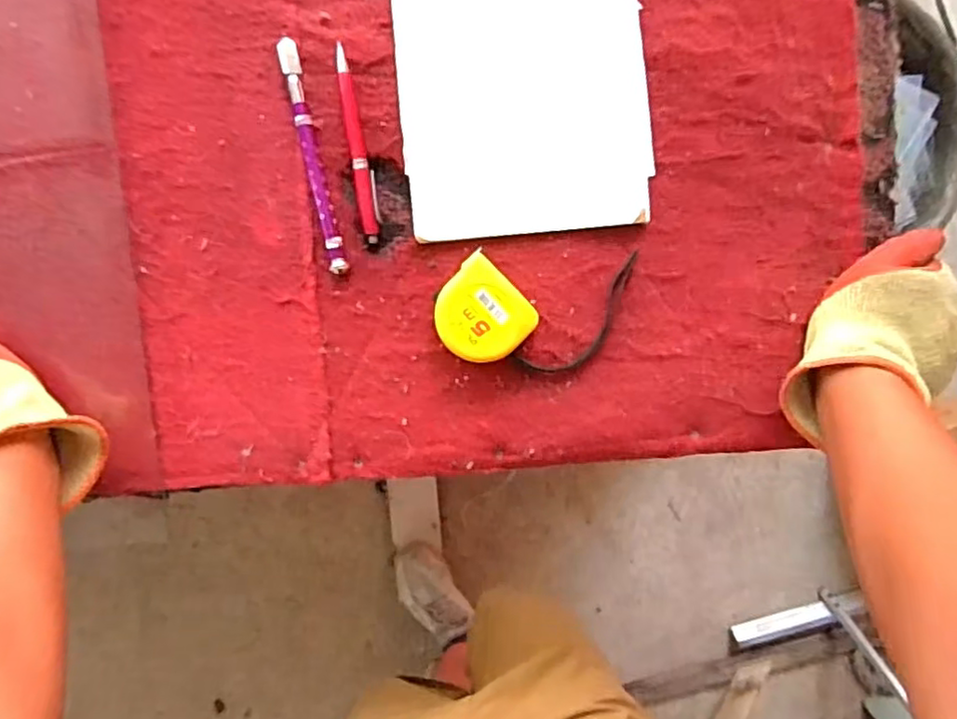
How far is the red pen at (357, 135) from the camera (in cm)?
47.7
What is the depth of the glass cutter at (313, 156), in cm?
47.4
